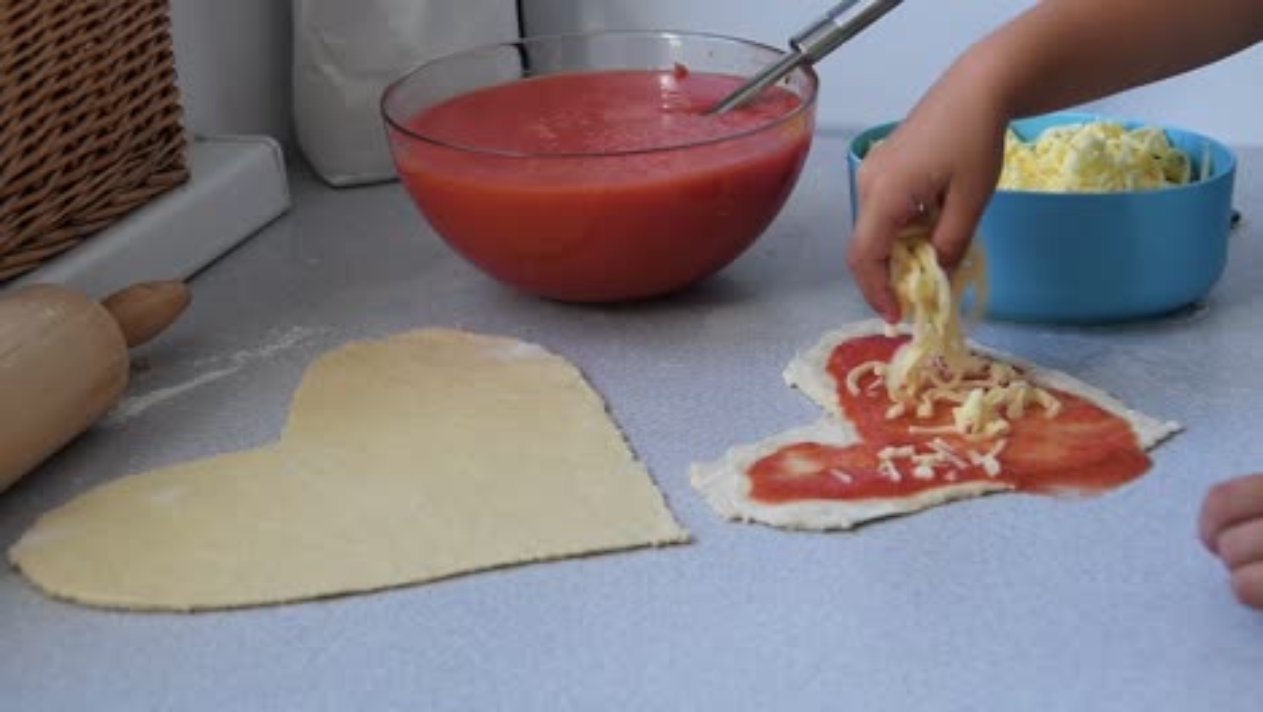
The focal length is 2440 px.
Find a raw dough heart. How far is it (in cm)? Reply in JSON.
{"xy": [365, 486], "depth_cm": 107.9}
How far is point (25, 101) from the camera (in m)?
1.193
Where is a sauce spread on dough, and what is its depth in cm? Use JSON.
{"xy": [1021, 457], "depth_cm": 107.9}
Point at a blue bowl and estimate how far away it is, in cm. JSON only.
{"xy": [1099, 238], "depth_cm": 116.2}
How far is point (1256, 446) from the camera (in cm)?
107.9
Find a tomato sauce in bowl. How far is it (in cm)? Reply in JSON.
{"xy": [603, 179], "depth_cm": 119.8}
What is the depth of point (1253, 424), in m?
1.097
